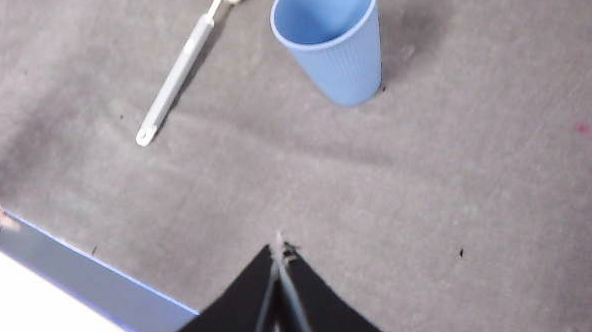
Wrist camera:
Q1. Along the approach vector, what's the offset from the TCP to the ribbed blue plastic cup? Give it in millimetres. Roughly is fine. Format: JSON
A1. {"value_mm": 297}

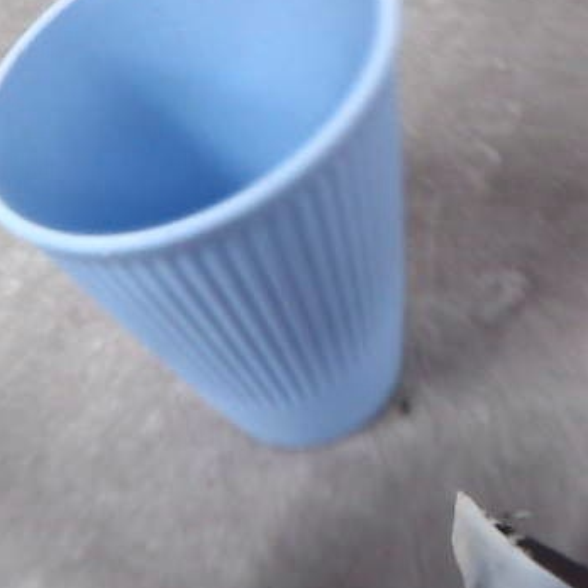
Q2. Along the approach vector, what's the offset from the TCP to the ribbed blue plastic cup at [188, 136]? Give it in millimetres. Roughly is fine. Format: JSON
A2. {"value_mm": 79}

